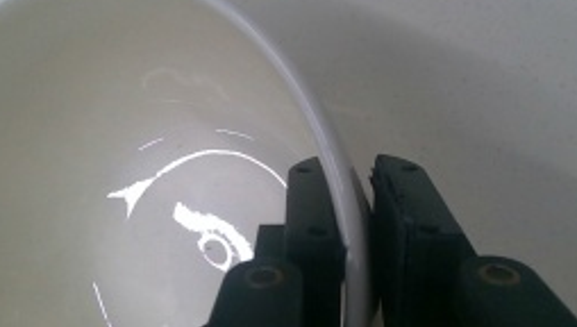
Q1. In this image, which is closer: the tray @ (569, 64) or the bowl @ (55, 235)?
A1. Of the tray @ (569, 64) and the bowl @ (55, 235), the lower depth value goes to the tray.

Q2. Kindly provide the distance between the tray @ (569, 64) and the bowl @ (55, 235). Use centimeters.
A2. The tray @ (569, 64) and the bowl @ (55, 235) are 14.2 cm apart.

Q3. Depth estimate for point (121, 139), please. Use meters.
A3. Along the camera's viewing axis, point (121, 139) is 0.135 m out.

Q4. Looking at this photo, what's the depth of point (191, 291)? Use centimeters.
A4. Point (191, 291) is at a depth of 13.5 cm.

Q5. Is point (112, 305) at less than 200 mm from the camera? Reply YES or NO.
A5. YES

